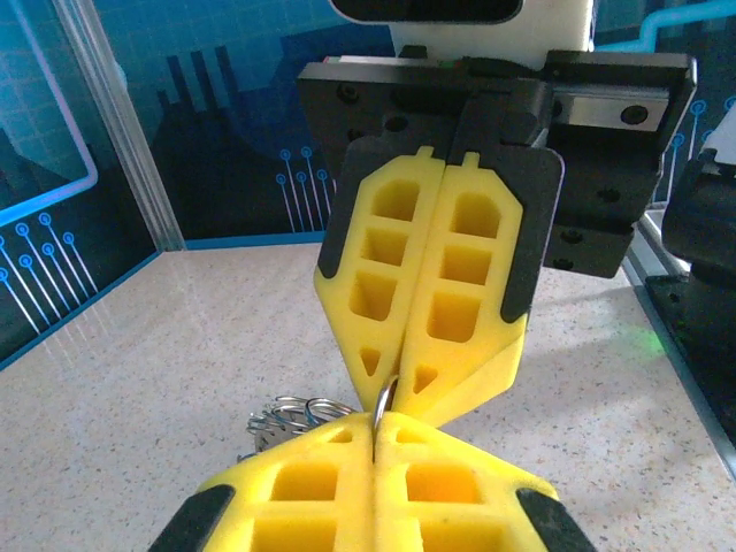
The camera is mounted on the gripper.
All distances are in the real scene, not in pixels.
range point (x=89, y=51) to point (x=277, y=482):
0.825 metres.
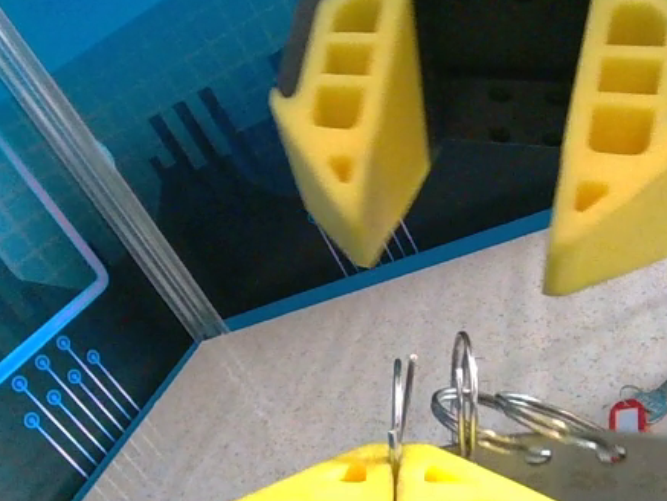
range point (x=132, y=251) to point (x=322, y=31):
0.796 metres.
